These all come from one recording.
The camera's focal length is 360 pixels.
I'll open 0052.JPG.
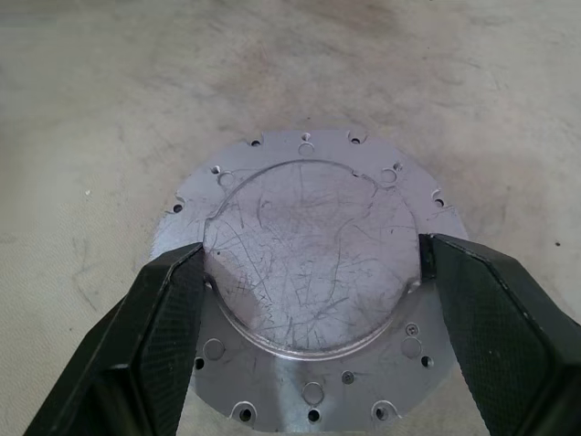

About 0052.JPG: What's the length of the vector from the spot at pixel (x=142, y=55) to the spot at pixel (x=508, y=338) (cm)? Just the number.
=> 19.5
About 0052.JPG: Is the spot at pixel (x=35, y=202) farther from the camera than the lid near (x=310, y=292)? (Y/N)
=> Y
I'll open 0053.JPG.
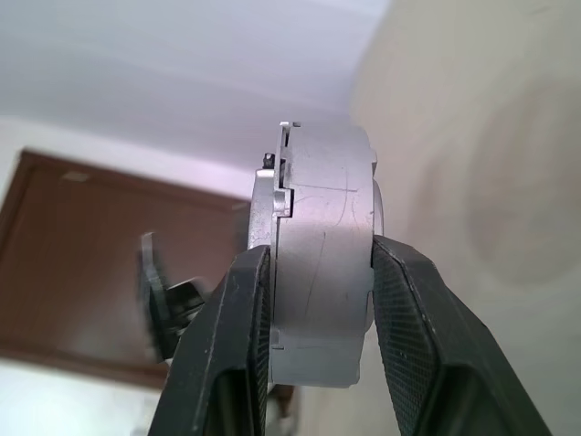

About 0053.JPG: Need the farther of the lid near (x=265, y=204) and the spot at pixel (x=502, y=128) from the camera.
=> spot at pixel (x=502, y=128)
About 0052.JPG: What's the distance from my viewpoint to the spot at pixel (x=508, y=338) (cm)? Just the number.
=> 6.6
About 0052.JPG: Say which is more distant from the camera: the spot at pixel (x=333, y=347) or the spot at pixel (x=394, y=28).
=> spot at pixel (x=394, y=28)
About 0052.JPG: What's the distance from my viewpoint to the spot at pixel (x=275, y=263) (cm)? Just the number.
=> 9.9
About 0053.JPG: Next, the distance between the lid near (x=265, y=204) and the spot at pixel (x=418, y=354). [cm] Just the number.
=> 5.9
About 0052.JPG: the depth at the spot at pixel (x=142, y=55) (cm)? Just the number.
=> 18.3
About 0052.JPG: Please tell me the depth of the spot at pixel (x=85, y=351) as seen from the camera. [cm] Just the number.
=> 6.0
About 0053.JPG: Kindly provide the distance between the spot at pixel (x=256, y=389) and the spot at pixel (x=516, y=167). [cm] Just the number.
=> 19.0
